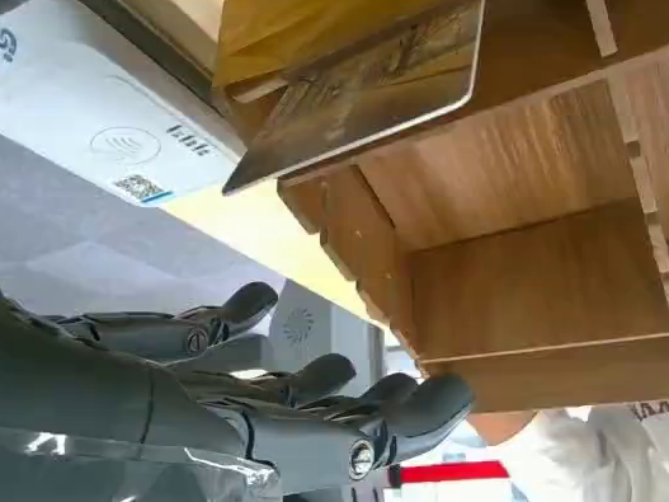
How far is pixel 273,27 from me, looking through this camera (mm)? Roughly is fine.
160 millimetres
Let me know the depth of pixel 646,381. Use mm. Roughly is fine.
213 millimetres
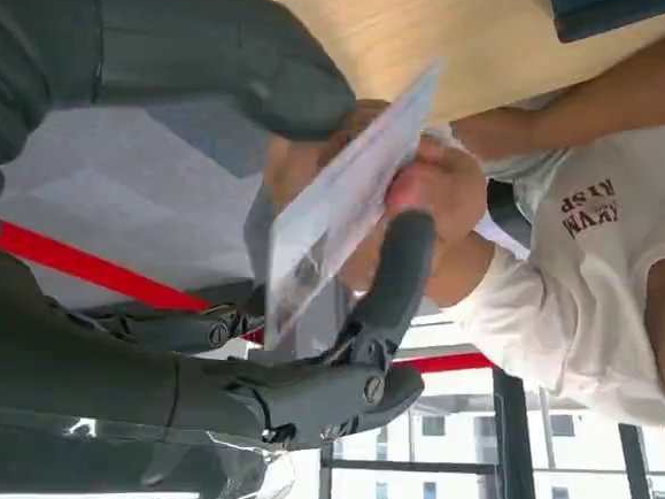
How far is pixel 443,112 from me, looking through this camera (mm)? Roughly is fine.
614 millimetres
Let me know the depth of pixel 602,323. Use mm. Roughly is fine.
622 millimetres
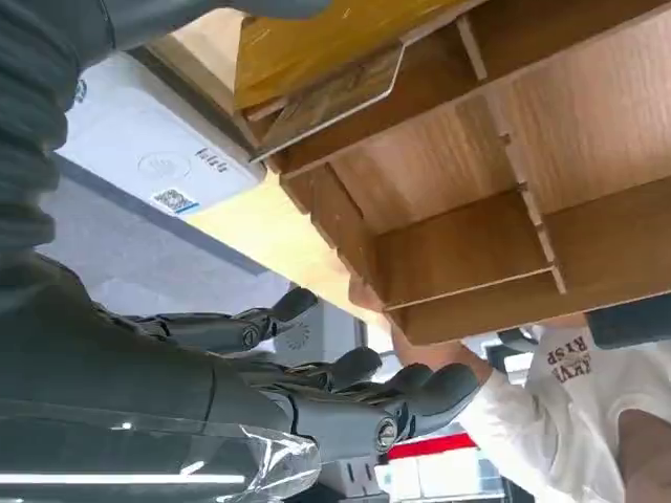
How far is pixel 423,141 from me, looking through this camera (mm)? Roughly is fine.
251 millimetres
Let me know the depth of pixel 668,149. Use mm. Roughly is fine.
231 millimetres
